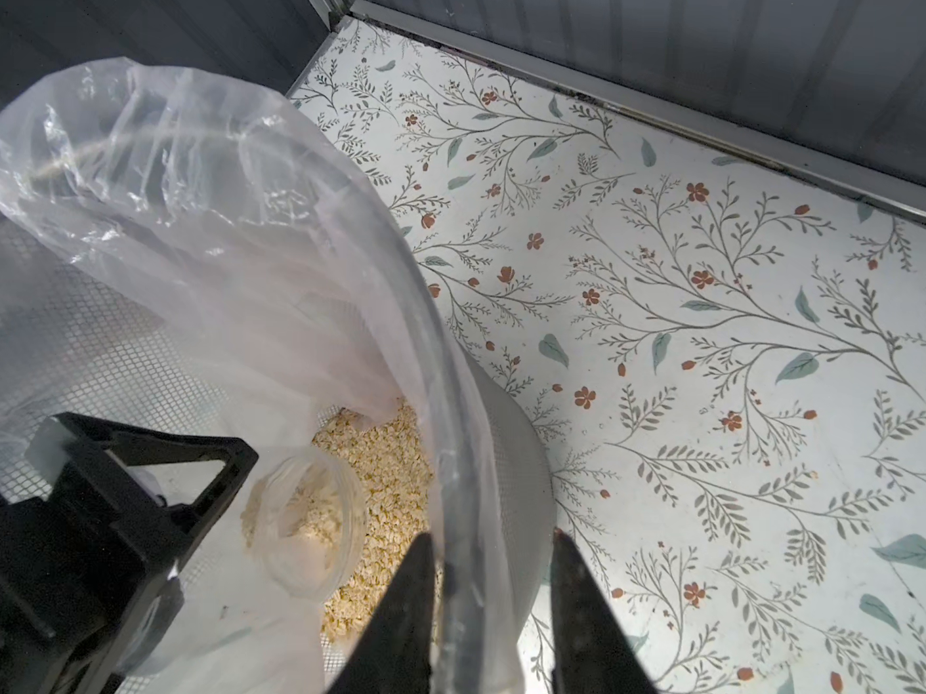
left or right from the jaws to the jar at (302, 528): left
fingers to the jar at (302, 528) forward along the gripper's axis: 6.5in
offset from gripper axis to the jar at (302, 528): left: 5.9in and down: 7.9in
